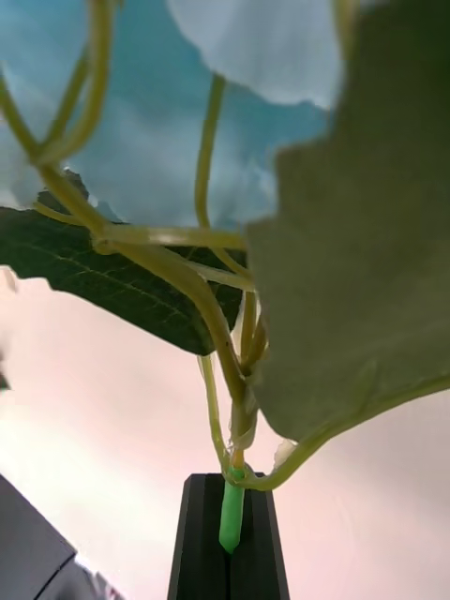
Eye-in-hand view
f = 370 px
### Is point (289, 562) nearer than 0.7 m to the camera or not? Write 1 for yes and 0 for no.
1

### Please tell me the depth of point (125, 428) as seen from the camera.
0.384 m

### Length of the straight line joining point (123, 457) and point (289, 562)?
0.188 m

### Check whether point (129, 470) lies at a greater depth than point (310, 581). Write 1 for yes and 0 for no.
1

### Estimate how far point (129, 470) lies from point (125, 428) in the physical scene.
0.043 m

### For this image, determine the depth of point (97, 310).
0.404 m

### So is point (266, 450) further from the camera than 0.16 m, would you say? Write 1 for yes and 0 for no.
1

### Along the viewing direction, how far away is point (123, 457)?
0.385 m

